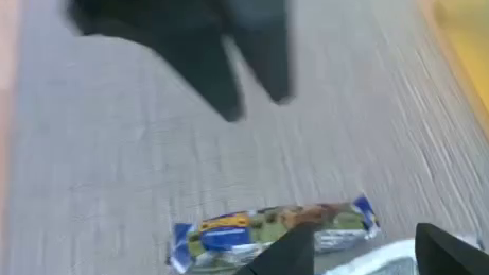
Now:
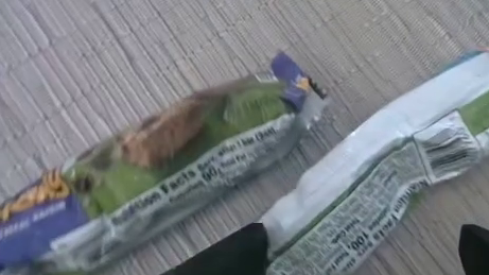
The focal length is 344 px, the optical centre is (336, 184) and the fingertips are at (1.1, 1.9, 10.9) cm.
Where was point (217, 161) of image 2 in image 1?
[320, 238]
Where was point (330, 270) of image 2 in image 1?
out of view
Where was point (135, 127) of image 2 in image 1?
[290, 208]
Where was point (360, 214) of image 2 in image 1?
out of view
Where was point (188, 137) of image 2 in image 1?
[314, 223]
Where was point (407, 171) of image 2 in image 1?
out of view
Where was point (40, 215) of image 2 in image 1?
[230, 231]
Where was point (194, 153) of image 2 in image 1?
[313, 230]
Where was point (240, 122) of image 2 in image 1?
[339, 225]
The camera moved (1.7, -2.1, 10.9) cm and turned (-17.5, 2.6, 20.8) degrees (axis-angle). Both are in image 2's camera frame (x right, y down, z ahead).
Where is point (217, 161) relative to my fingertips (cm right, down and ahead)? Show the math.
Match in image 1: (320, 238)
Lens distortion: small
With the camera's turn undone = (320, 238) rotated by (17.5, -2.6, -20.8) degrees = (306, 139)
Shift in x = 306 - 217 = 89 px
Pixels from centre = 306 - 336 = -30 px
Depth = (focal length * move right - pixels from centre * move ahead) / shift = (344 * 1.7 - (-30) * 10.9) / 89 = (584.8 - (-327)) / 89 = 911.8 / 89 = 10.2 cm
Right of the camera = (x - centre x) * depth / focal length = (217 - 336) * 10.2 / 344 = -3.5 cm
Down from the camera = (y - centre y) * depth / focal length = (161 - 184) * 10.2 / 344 = -0.7 cm
From the fingertips = (right, down, depth) - fingertips = (-3.5, -0.7, 10.2) - (1.1, 1.9, 10.9) = (-4.6, -2.6, -0.7) cm
Would closing now pinch that exact spot? no
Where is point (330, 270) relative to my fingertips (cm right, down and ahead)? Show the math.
Match in image 1: out of view, so can't triangulate
Depth by eye ≈ 9.7 cm
Right of the camera = (x - centre x) * depth / focal length = (330 - 336) * 9.7 / 344 = -0.2 cm
Down from the camera = (y - centre y) * depth / focal length = (270 - 184) * 9.7 / 344 = 2.4 cm
From the fingertips = (right, down, depth) - fingertips = (-0.2, 2.4, 9.7) - (1.1, 1.9, 10.9) = (-1.3, 0.5, -1.2) cm
Would closing now pinch that exact spot? yes
